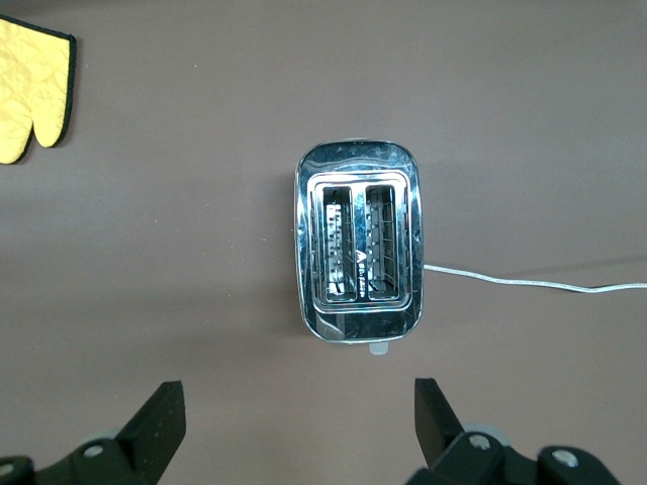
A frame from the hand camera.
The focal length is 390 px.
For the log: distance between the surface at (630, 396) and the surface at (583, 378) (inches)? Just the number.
3.4
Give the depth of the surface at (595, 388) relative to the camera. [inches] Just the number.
26.3
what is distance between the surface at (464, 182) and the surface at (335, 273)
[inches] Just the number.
11.7
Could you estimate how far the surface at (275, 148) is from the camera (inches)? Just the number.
25.5
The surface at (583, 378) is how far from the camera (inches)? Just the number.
26.3
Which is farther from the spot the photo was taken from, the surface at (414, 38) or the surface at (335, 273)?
surface at (414, 38)
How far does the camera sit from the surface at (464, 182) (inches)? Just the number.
25.7
